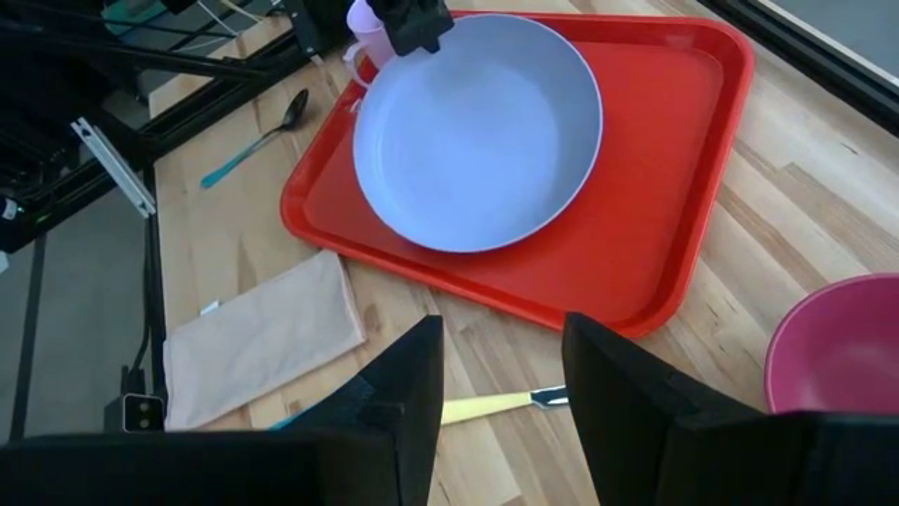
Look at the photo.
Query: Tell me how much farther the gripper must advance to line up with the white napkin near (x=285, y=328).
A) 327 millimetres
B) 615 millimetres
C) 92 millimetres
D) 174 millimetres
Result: A
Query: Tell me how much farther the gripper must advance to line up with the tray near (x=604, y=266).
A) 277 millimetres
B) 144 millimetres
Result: A
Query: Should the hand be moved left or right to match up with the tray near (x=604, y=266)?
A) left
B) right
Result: B
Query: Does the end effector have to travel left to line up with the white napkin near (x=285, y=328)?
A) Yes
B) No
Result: A
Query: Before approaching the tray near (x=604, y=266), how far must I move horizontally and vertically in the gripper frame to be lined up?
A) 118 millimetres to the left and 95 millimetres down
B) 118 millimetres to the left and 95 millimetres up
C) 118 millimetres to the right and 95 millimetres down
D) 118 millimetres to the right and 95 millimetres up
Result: C
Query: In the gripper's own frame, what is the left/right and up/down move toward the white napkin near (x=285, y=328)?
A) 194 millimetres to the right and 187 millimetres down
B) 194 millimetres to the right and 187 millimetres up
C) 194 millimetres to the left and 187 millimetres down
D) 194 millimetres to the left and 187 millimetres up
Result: C
